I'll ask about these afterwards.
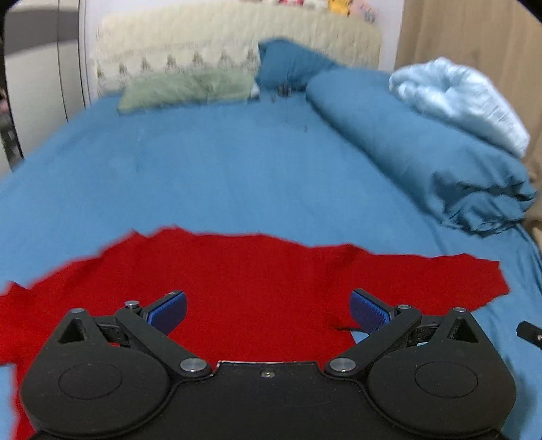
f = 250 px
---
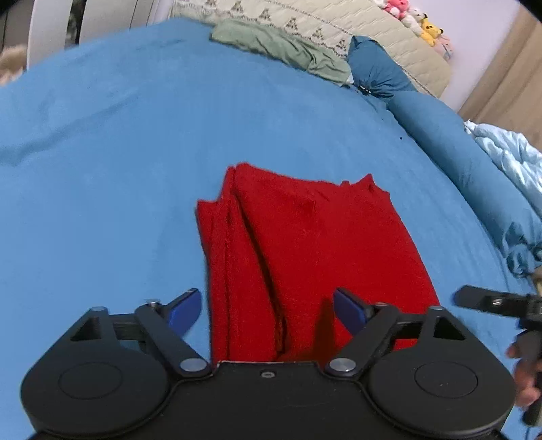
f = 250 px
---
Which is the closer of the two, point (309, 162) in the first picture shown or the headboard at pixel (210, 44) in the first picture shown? Closer: point (309, 162) in the first picture shown
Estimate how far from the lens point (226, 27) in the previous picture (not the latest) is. Around 42.2 inches.
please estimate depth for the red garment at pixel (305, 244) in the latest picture It's about 8.1 inches away.
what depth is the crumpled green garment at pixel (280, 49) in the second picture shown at I'd say 33.6 inches.
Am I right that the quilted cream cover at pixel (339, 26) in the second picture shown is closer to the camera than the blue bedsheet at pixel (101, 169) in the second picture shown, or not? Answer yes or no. No
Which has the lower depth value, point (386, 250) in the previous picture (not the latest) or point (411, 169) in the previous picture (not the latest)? Point (386, 250) in the previous picture (not the latest) is in front.
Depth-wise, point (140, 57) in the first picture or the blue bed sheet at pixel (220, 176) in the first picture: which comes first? Going with the blue bed sheet at pixel (220, 176) in the first picture.
